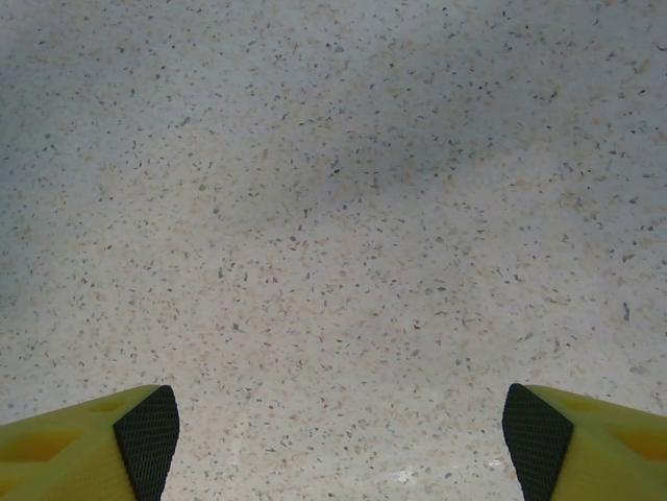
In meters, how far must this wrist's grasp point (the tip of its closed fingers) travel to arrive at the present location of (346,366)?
0.12

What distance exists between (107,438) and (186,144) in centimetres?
21.1

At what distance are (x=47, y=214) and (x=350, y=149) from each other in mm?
210

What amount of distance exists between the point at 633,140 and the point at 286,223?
17.2 centimetres

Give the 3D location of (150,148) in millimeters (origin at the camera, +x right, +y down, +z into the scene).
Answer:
(-115, -66, 254)

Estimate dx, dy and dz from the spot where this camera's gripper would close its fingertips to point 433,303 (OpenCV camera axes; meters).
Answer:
(0.047, -0.011, 0.109)

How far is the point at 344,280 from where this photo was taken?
214 millimetres

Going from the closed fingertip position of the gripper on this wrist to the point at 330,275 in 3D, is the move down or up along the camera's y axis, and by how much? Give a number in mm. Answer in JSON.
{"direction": "up", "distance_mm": 24}

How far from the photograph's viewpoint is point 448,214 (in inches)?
8.00

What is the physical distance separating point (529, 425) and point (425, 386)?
4.77 inches

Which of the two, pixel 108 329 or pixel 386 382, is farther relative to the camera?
pixel 108 329

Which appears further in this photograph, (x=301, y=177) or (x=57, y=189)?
(x=57, y=189)

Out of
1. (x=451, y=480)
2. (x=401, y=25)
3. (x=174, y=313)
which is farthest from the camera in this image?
(x=174, y=313)

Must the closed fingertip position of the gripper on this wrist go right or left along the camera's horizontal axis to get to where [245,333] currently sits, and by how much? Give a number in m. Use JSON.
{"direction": "left", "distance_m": 0.051}

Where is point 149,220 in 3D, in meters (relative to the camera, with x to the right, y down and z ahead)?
(-0.114, -0.021, 0.249)

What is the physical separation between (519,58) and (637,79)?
0.05 m

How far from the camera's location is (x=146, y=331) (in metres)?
0.24

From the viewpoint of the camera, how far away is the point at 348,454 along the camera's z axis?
20.6cm

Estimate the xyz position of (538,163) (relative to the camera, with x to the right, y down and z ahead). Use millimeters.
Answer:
(97, -44, 194)

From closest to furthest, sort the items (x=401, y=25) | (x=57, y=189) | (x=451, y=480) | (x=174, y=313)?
(x=451, y=480)
(x=401, y=25)
(x=174, y=313)
(x=57, y=189)

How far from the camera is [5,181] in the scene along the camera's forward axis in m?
0.28

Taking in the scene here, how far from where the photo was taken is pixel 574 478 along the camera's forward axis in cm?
6.7

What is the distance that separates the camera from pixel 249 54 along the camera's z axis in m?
0.24

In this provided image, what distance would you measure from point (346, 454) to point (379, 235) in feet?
0.37

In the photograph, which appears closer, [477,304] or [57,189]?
[477,304]

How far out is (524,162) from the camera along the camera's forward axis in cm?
19.6

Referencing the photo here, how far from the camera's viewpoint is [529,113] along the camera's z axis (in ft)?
0.65
